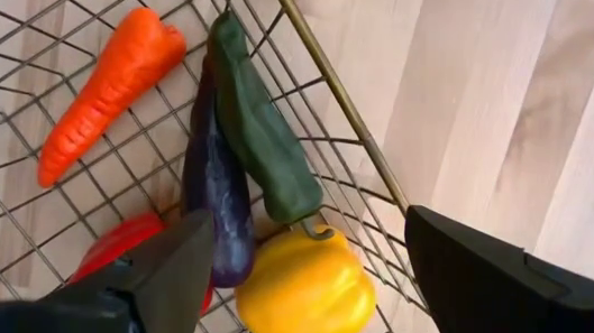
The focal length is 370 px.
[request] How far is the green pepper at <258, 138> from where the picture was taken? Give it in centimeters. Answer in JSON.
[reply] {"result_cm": 19.8}
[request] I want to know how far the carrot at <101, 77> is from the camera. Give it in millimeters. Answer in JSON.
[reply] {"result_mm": 213}
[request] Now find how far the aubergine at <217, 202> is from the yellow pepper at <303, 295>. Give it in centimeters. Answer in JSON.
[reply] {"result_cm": 7.2}
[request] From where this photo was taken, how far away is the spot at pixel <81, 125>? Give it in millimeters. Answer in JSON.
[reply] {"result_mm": 221}
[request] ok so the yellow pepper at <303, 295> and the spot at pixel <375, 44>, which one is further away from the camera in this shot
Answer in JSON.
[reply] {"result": "spot at pixel <375, 44>"}
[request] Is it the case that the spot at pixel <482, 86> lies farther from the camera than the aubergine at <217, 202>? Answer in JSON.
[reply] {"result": true}
